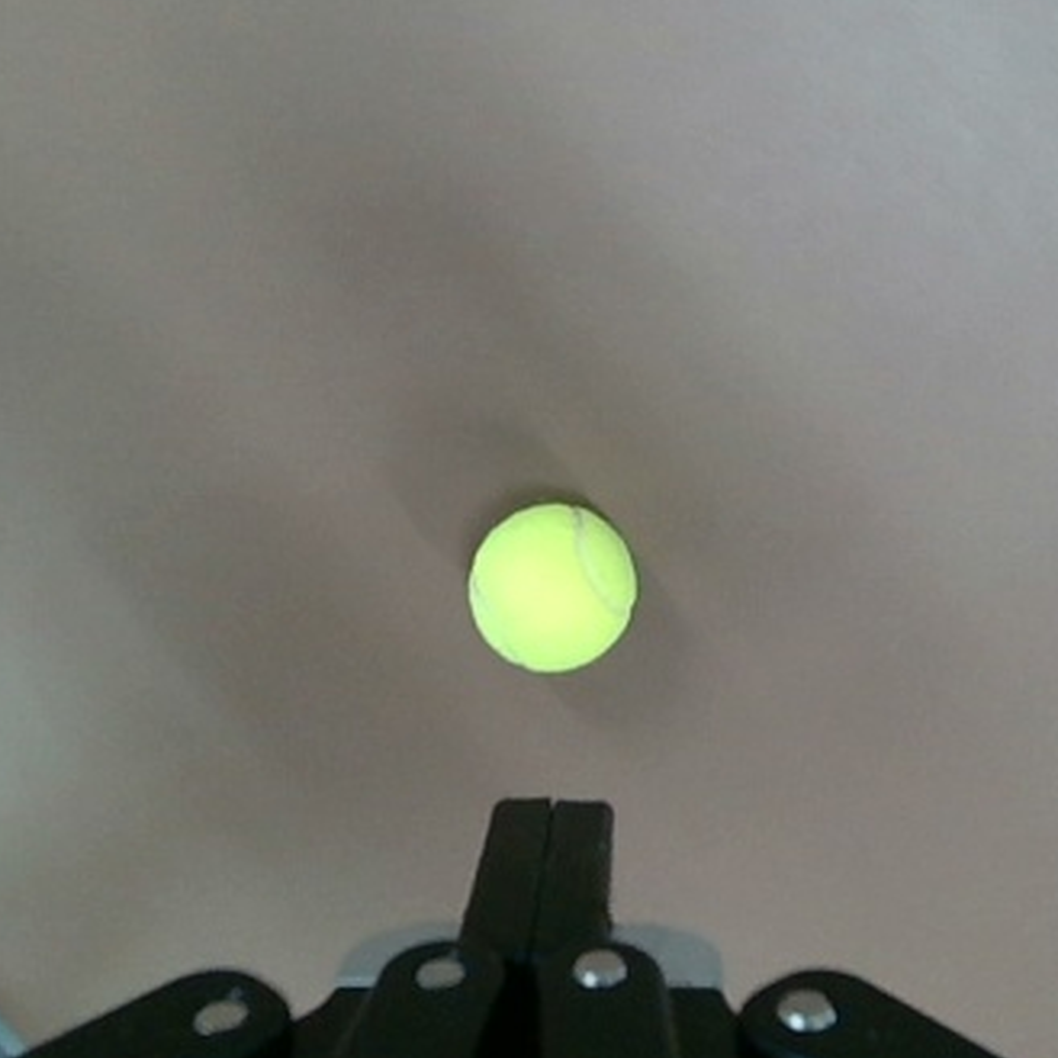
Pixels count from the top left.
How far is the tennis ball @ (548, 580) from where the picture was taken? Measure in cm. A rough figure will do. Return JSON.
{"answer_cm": 48}
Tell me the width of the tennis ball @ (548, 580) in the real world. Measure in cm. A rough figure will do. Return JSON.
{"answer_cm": 6}
